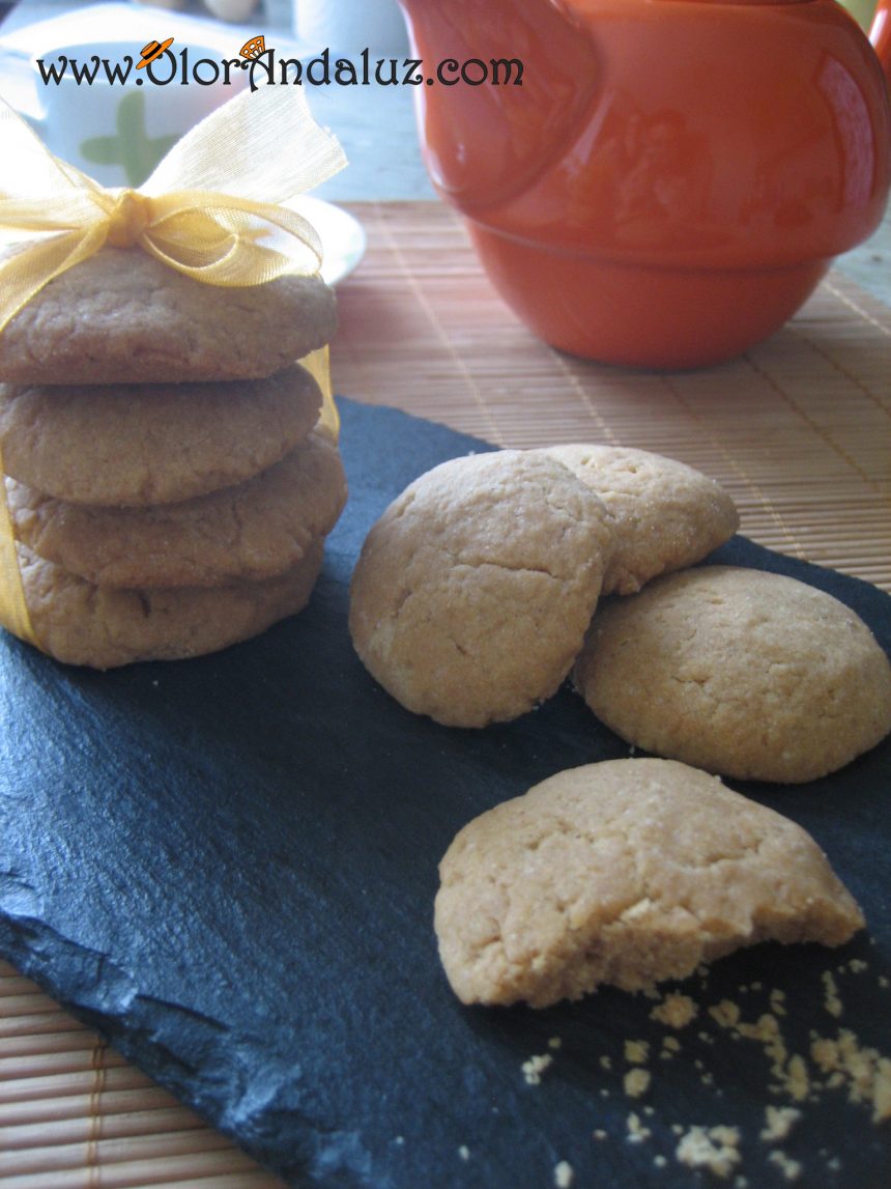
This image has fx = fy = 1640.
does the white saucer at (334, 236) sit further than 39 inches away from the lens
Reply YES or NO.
NO
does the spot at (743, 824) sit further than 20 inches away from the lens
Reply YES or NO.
NO
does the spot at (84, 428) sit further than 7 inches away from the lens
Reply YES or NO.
YES
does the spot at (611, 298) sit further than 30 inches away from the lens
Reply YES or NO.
NO
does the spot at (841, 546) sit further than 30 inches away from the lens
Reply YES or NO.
NO
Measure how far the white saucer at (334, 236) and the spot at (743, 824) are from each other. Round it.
I get 24 centimeters.
